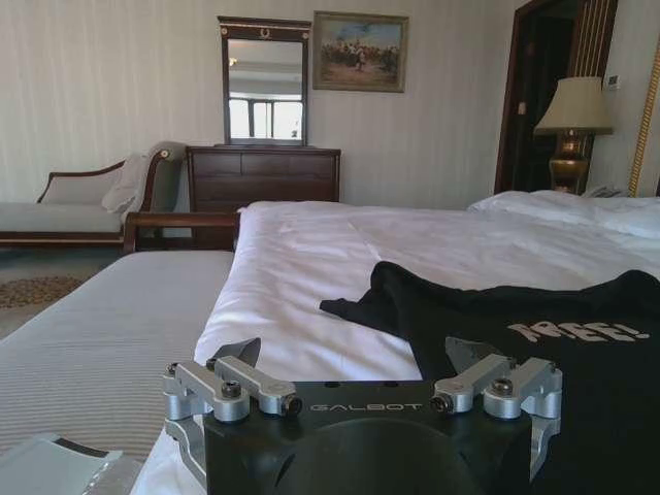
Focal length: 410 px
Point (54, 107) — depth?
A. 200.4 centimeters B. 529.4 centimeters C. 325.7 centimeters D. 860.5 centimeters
C

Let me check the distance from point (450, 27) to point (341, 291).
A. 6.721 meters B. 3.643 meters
B

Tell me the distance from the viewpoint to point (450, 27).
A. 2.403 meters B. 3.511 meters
B

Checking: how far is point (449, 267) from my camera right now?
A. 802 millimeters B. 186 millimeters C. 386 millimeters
A

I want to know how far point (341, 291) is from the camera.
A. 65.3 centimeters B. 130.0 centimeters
A

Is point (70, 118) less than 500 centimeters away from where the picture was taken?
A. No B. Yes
B

